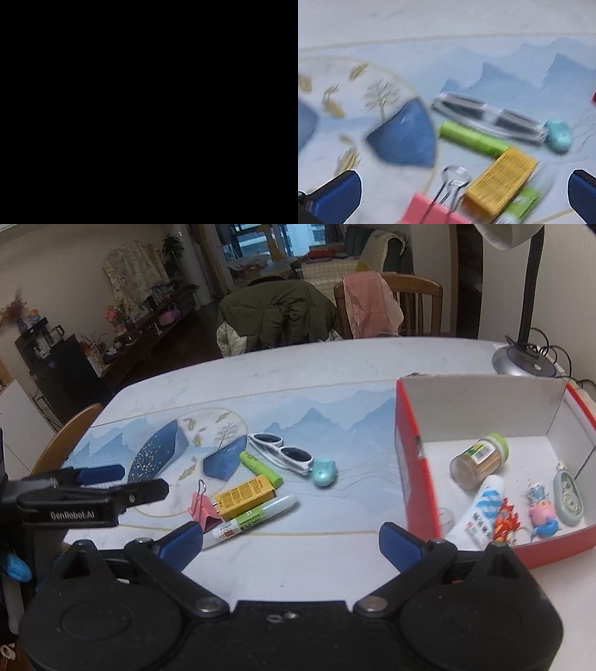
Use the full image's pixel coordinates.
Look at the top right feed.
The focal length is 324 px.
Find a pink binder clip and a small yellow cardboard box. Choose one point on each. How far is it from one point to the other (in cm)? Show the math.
Pink binder clip: at (435, 222), depth ≈ 23.8 cm
Small yellow cardboard box: at (500, 185), depth ≈ 26.1 cm
Difference in the image plane ≈ 5.7 cm
Depth difference = 26.1 − 23.8 = 2.3 cm
Distance = √(difference in the image plane² + depth difference²) = √(5.7² + 2.3²) = 6.1 cm
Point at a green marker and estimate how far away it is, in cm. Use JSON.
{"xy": [474, 137], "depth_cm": 31.6}
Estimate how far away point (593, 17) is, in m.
0.645
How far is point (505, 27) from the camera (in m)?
0.521
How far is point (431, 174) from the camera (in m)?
0.293
